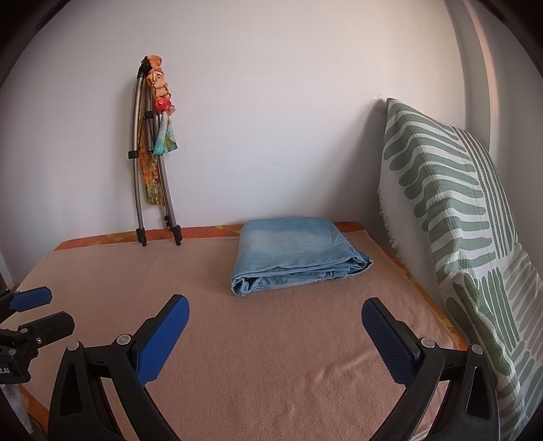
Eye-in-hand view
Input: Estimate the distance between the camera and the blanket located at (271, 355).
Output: Roughly 255 millimeters
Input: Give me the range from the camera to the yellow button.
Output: Not in view
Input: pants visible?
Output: Yes
